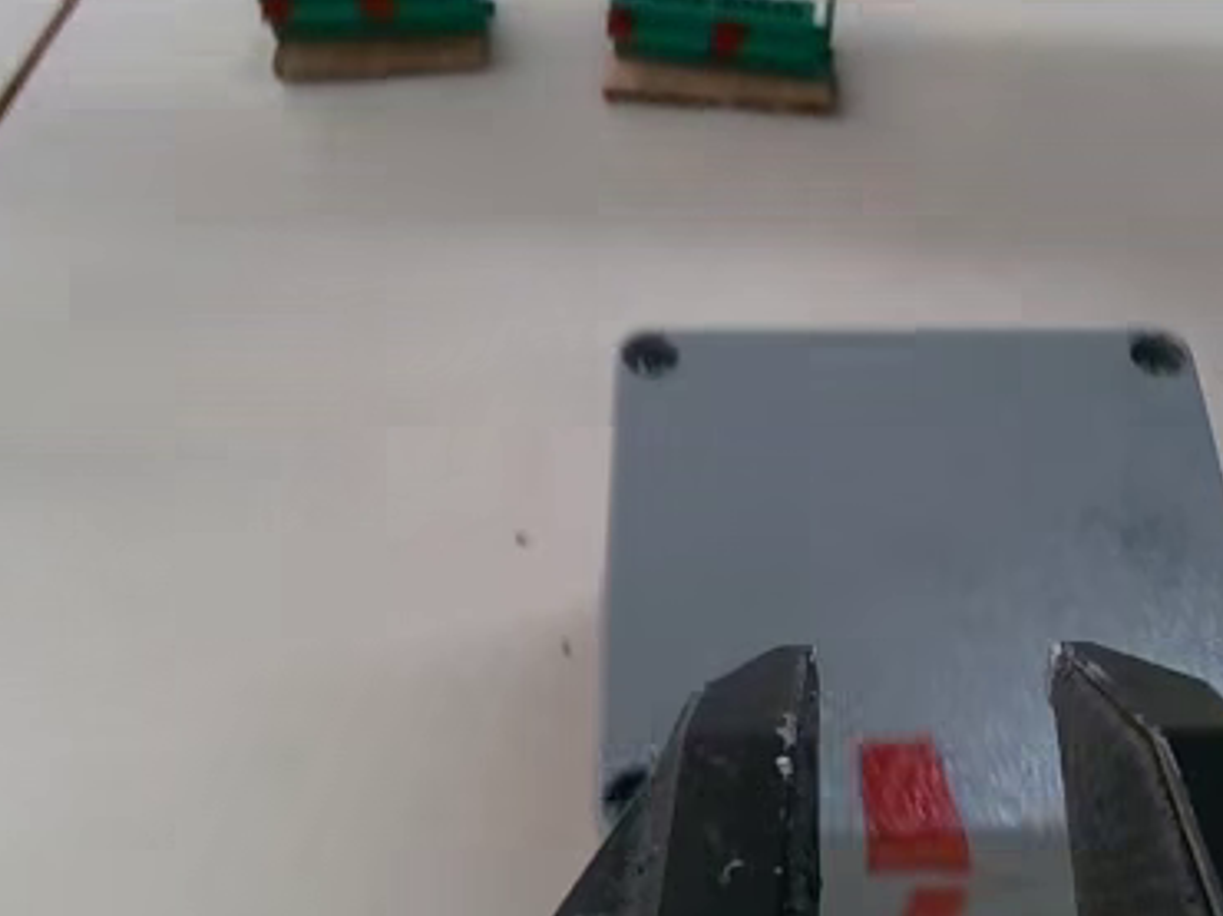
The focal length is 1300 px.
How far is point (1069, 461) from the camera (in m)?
0.16
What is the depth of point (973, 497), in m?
0.16
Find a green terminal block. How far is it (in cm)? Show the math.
Pixel: (381, 14)
Opposite edges: (259, 1), (490, 1)
Size in pixels = 490 - 259 = 231 px
True size: about 4.7 cm
Depth = focal length * true size / size in pixels = 1300 * 4.7 / 231 = 26.5 cm
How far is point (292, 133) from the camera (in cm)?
26.6
